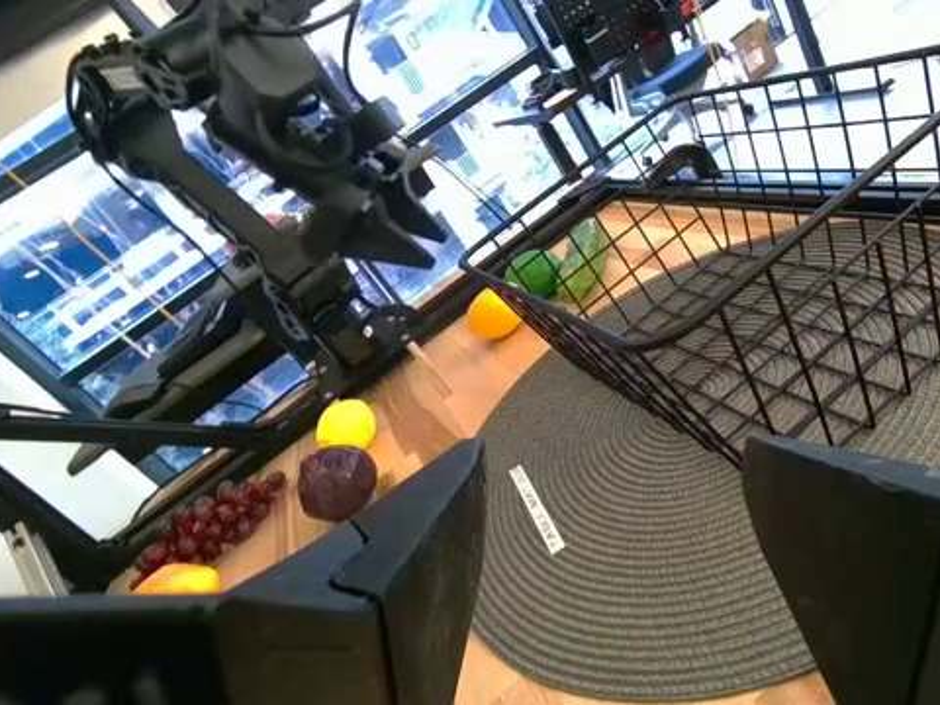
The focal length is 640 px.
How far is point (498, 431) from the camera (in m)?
0.502
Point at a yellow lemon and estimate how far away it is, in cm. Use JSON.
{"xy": [345, 423], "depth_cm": 59.3}
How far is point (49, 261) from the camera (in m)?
3.374
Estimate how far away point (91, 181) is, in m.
3.382
